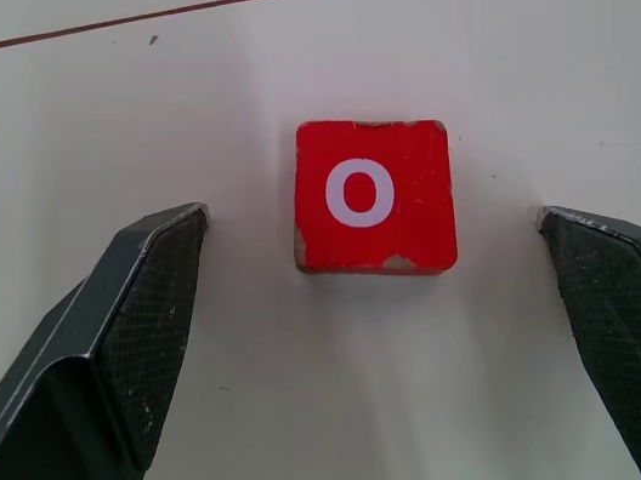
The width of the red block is 3.1 cm.
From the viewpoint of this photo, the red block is 9.6 cm away.
